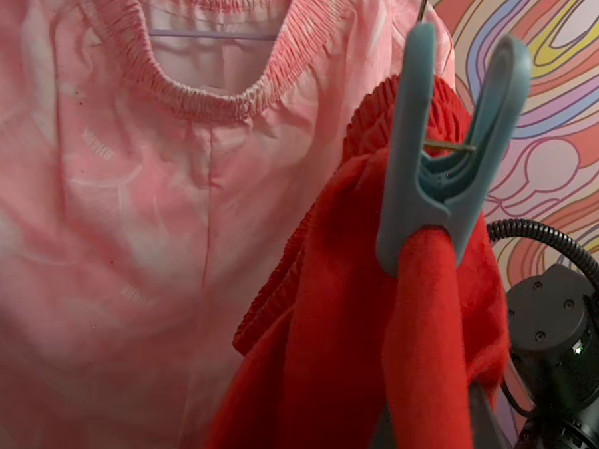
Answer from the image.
Query: What's the z-distance of pixel <189, 333> from the camera?
Result: 0.390 m
Query: What's the z-distance of pixel <511, 168> from the camera?
Result: 0.699 m
Query: What's the z-distance of pixel <574, 159> from the camera?
Result: 0.647 m
Query: What's the z-distance of pixel <205, 138> from the camera?
Result: 0.379 m
Query: What's the z-distance of pixel <114, 7> from the camera?
Result: 0.347 m
